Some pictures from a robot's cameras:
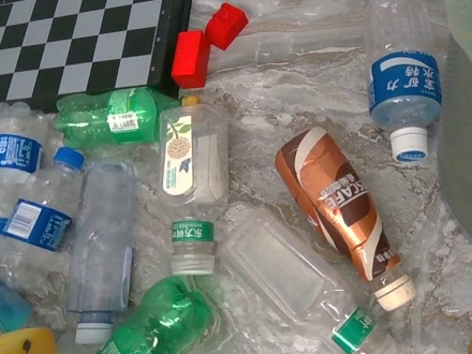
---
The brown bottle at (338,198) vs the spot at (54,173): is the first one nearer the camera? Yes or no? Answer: yes
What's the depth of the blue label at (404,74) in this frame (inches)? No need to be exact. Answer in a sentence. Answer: The distance from the camera to the blue label at (404,74) is 14 inches.
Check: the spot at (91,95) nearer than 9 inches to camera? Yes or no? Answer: no
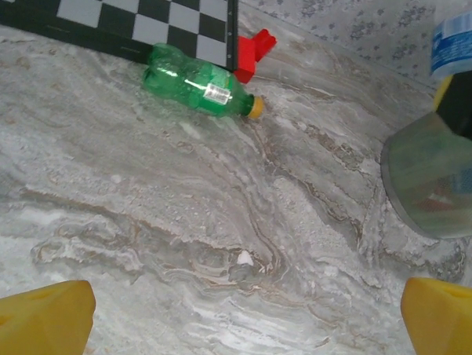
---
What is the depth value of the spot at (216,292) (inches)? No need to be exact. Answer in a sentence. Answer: The depth of the spot at (216,292) is 14 inches.
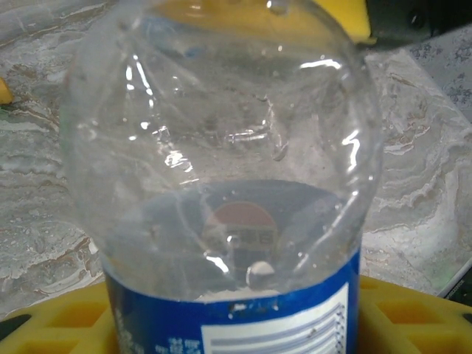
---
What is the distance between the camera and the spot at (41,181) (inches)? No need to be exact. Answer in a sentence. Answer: The distance between the lens and the spot at (41,181) is 13 inches.
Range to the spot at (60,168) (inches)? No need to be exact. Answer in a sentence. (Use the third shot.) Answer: The image puts the spot at (60,168) at a depth of 13 inches.
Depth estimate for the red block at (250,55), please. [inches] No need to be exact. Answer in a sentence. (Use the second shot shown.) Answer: Along the camera's viewing axis, the red block at (250,55) is 18 inches out.
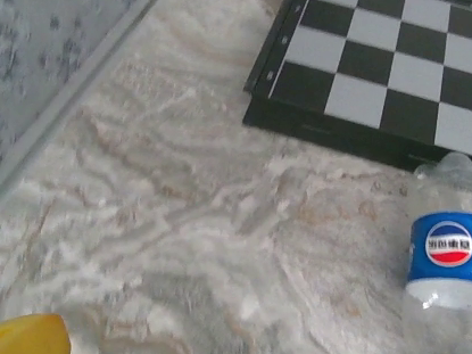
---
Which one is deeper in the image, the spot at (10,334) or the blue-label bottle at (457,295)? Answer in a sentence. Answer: For the blue-label bottle at (457,295) versus the spot at (10,334), the deeper object is the blue-label bottle at (457,295).
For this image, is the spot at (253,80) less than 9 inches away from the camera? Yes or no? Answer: no
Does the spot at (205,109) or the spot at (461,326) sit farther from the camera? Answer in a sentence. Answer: Of the pair the spot at (205,109) and the spot at (461,326), the one farther out is the spot at (205,109).
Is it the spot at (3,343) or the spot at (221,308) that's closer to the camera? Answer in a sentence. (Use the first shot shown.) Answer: Comparing the spot at (3,343) and the spot at (221,308), the smaller distance from the camera belongs to the spot at (3,343).
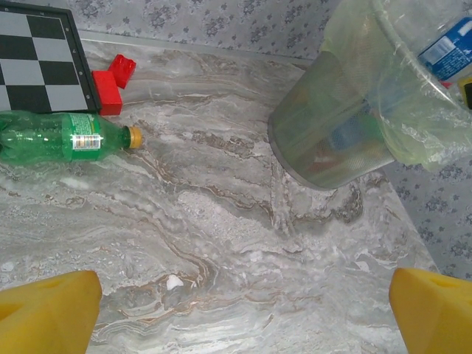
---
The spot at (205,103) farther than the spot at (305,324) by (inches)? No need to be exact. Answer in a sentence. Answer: How much farther the spot at (205,103) is than the spot at (305,324) from the camera: 4 inches.
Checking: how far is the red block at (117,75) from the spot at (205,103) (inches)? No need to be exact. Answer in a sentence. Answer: The red block at (117,75) and the spot at (205,103) are 6 inches apart.
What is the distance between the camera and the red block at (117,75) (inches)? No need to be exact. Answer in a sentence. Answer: The distance between the lens and the red block at (117,75) is 18 inches.
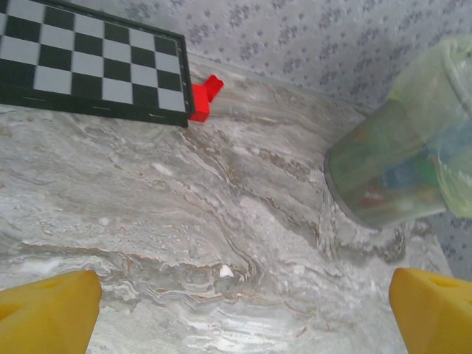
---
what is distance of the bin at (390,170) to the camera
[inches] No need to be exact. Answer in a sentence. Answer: In camera coordinates, the bin at (390,170) has a depth of 19 inches.
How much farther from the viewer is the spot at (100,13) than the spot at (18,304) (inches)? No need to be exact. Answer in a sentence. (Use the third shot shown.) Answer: Along the optical axis, the spot at (100,13) is offset behind the spot at (18,304) by 5 inches.
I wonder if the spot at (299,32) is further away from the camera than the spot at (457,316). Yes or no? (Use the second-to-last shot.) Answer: yes
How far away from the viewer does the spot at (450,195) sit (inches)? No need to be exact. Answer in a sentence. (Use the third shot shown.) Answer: The range from the camera to the spot at (450,195) is 17 inches.
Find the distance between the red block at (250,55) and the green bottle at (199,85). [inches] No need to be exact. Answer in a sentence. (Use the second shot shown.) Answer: A straight line from the red block at (250,55) to the green bottle at (199,85) would be 5 inches long.
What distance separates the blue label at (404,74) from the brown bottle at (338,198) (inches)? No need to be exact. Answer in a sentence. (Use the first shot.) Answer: From the blue label at (404,74) to the brown bottle at (338,198) it is 5 inches.
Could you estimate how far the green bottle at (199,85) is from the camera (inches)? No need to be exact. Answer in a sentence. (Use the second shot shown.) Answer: Seen from the camera, the green bottle at (199,85) lies at a depth of 15 inches.
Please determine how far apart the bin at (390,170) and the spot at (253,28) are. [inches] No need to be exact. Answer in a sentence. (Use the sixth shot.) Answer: The Euclidean distance from the bin at (390,170) to the spot at (253,28) measures 15 inches.
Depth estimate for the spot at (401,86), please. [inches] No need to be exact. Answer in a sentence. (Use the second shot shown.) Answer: The range from the camera to the spot at (401,86) is 26 inches.
